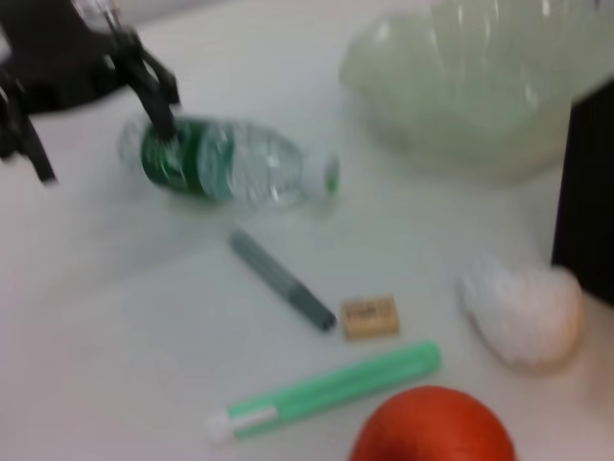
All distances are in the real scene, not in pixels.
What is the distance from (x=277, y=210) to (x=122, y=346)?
0.148 metres

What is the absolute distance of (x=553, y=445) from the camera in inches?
10.74

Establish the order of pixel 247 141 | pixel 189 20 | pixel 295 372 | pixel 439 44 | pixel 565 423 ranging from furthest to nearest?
pixel 189 20
pixel 439 44
pixel 247 141
pixel 295 372
pixel 565 423

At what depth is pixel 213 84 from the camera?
0.625 metres

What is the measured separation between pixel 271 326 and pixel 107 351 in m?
0.102

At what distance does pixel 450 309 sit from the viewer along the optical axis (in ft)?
1.120

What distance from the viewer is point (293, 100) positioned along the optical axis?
568 mm

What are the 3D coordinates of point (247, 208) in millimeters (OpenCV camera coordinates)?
(-51, -18, 447)

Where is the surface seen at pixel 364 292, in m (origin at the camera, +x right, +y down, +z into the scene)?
(0.032, 0.038, 0.363)

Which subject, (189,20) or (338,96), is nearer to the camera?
(338,96)

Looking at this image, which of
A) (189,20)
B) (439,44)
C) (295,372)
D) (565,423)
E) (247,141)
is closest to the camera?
(565,423)

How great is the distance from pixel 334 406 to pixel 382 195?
0.589 ft

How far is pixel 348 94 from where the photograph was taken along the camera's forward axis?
559 millimetres

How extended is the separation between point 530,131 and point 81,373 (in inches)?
13.17

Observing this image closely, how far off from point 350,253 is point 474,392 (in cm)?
12.8

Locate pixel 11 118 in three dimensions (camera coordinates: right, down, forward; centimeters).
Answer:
(-16.8, -6.3, 32.7)

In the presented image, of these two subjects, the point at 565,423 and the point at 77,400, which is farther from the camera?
the point at 77,400

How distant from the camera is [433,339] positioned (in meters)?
0.328

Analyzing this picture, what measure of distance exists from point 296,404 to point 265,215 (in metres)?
0.171

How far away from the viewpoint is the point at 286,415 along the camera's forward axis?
0.301 meters

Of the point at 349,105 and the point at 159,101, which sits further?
the point at 349,105

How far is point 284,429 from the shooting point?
300mm

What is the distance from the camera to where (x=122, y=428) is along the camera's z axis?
316 millimetres
